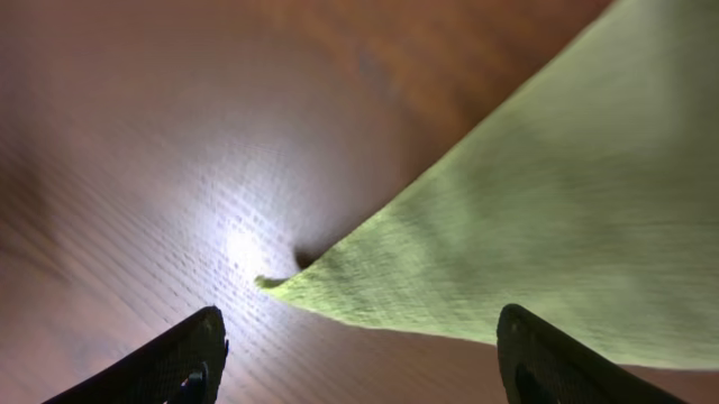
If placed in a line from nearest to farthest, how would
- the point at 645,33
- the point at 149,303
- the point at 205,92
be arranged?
1. the point at 645,33
2. the point at 205,92
3. the point at 149,303

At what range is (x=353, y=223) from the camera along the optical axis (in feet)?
0.57

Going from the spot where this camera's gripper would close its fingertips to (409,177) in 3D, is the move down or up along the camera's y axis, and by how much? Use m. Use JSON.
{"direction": "up", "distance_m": 0.045}

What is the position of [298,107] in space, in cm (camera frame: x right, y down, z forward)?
(-2.7, -4.3, 16.9)

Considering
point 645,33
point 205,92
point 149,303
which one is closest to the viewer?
point 645,33

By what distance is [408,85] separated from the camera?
0.522 feet

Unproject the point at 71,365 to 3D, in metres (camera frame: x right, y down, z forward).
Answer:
(-0.174, 0.101, 0.220)

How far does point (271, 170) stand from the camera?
0.18 m

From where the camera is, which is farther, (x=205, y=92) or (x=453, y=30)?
(x=205, y=92)

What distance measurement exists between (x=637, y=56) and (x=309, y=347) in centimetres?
19.6

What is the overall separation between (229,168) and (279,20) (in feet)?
0.24

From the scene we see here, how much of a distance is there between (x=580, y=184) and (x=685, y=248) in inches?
2.00

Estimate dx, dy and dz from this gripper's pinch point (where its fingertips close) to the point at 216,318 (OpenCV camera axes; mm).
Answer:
(-35, -5, -4)

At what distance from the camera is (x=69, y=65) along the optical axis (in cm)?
18.5

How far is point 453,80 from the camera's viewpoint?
156 millimetres

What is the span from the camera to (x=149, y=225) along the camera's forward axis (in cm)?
19.4

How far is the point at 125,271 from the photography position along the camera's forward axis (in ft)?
0.66

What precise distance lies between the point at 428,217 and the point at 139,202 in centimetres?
15.0

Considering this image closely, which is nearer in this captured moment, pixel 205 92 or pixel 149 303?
pixel 205 92

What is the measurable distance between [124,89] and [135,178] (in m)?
0.05

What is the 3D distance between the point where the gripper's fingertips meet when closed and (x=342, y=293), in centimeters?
8.4

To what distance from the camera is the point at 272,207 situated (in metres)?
0.18

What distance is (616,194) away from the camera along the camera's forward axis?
0.500ft

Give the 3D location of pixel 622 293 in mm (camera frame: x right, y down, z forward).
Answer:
(118, 41, 159)

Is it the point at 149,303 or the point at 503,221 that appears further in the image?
the point at 149,303

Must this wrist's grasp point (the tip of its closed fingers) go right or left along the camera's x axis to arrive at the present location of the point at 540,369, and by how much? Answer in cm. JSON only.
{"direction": "right", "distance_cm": 3.8}

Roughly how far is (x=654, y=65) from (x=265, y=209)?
6.94 inches
